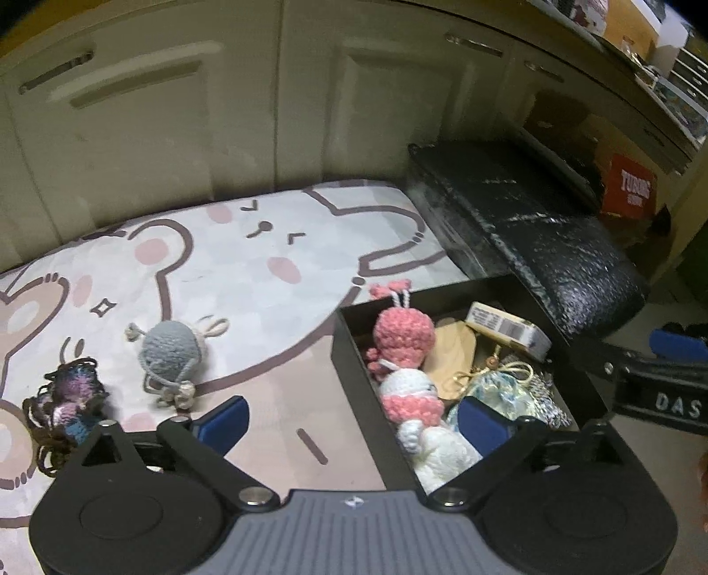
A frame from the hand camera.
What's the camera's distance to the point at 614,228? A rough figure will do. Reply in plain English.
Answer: Looks like 17in.
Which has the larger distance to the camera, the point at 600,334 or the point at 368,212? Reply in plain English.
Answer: The point at 368,212 is farther.
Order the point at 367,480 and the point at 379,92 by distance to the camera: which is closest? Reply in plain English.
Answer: Looks like the point at 367,480.
